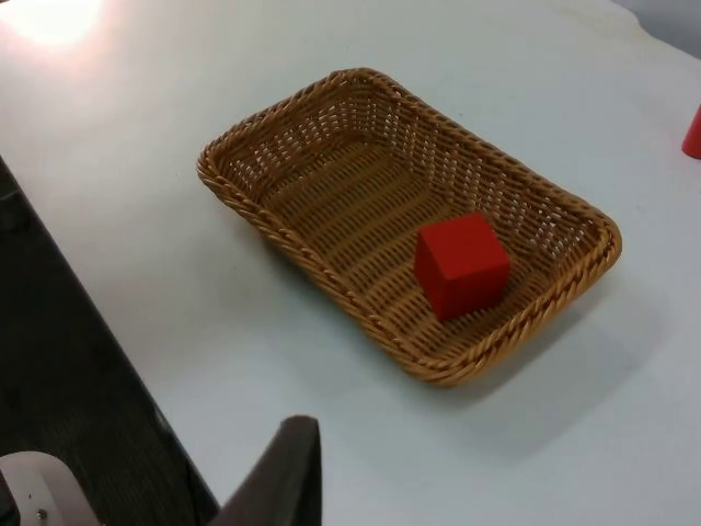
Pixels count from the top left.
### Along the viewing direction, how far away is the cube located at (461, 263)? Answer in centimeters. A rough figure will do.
45cm

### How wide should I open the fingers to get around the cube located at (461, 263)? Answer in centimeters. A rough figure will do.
7cm

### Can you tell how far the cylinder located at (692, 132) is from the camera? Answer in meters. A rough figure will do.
0.61m

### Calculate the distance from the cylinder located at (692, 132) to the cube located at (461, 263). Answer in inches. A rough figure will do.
12in

